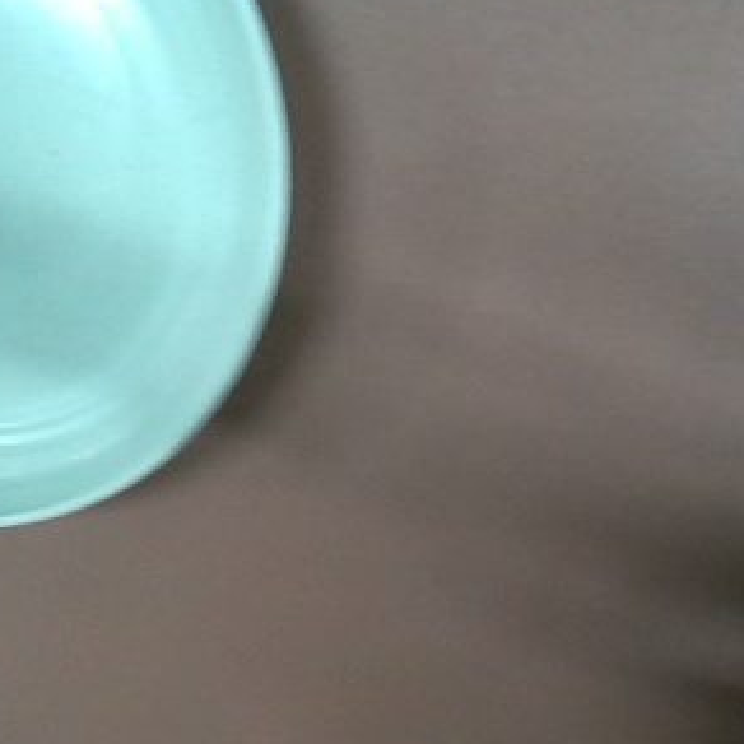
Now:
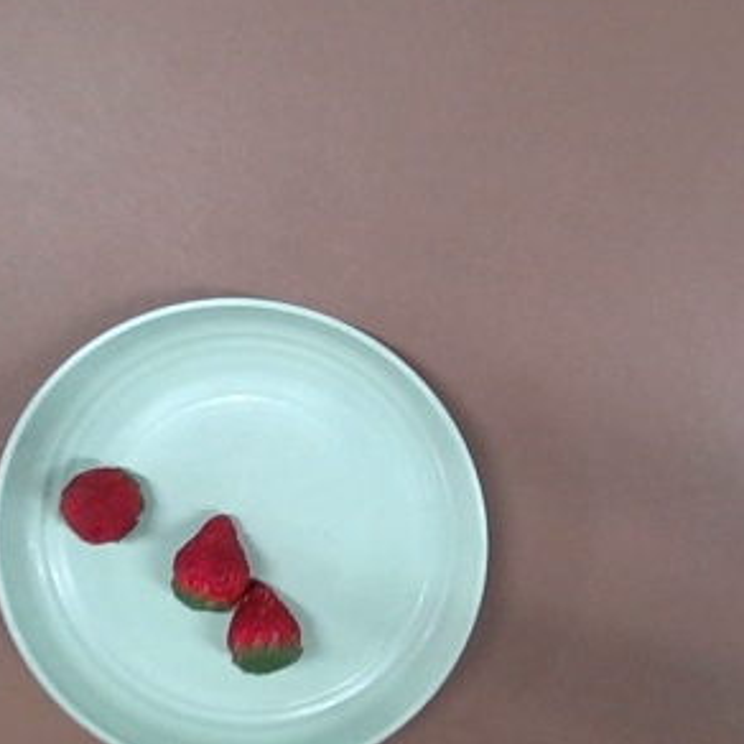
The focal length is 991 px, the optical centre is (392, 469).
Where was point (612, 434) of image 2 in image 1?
[528, 1]
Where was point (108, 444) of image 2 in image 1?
out of view
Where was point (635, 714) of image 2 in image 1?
[541, 475]
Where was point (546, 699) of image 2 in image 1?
[405, 442]
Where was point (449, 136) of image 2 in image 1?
out of view
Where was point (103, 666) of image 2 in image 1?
out of view
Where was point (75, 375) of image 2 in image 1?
out of view
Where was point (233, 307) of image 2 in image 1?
out of view
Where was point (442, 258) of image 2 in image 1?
out of view
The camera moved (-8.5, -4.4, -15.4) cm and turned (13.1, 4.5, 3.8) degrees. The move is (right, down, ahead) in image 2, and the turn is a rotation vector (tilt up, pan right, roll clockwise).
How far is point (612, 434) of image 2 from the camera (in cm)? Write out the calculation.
Match in image 1: (528, 1)
Lens distortion: small
Corrected for the turn = (528, 1) rotated by (-13.1, -4.5, -3.8) degrees = (420, 252)
Shift in x = 420 - 612 = -192 px
Pixels from centre = 420 - 392 = 28 px
Depth = (focal length * move right - pixels from centre * move ahead) / shift = (991 * (-8.5) - 28 * (-15.4)) / (-192) = (-8423.5 - (-431.2)) / (-192) = -7992.3 / (-192) = 41.6 cm
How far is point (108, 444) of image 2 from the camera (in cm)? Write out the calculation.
Match in image 1: out of view, so can't triangulate
Estimated depth: about 40.6 cm
